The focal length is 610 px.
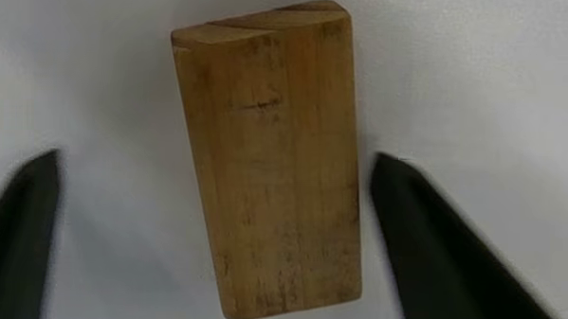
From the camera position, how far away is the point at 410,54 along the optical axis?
15.8cm

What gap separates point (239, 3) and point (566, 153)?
0.325 ft

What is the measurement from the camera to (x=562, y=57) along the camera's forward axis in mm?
169

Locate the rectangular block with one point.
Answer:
(274, 161)

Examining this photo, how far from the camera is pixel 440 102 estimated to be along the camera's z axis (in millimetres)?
166

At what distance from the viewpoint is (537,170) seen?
7.17 inches

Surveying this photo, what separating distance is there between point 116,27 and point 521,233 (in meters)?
0.128

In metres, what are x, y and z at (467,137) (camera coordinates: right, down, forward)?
(0.046, -0.005, 0.172)

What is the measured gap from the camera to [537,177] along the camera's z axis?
0.183m

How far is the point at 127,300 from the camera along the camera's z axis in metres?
0.168

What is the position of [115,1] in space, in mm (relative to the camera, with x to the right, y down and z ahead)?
(-38, -35, 134)

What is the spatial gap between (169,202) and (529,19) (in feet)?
0.319

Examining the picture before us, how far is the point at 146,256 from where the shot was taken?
0.164 meters

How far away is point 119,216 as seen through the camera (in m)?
0.157

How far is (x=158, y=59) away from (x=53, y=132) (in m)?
0.031
